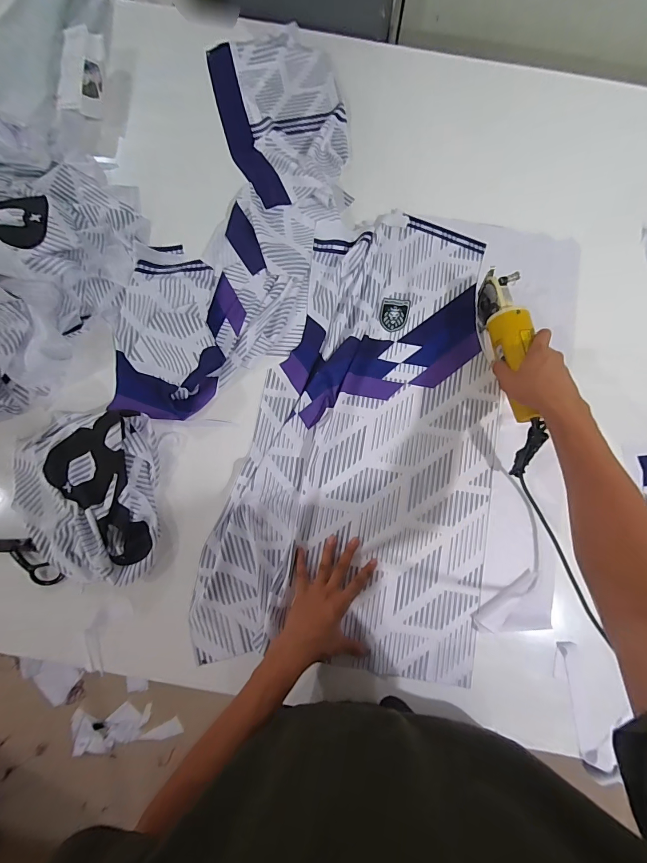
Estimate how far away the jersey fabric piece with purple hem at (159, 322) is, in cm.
58.9
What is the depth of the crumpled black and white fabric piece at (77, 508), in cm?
54.0
